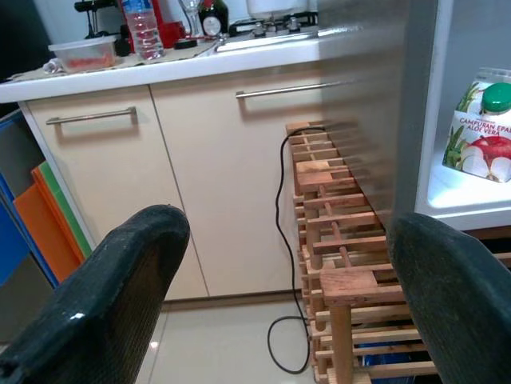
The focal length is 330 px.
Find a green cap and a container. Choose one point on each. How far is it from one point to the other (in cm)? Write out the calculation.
Green cap: pixel (497, 94), depth ≈ 32.8 cm
Container: pixel (77, 59), depth ≈ 70.3 cm
Offset across the image ≈ 66.5 cm
Depth offset = 70.3 − 32.8 = 37.5 cm
Straight-line distance = √(offset across the image² + depth offset²) = √(66.5² + 37.5²) = 76.3 cm
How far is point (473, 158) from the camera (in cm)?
36.2
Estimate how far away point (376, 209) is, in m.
0.388
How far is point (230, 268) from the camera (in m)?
0.950
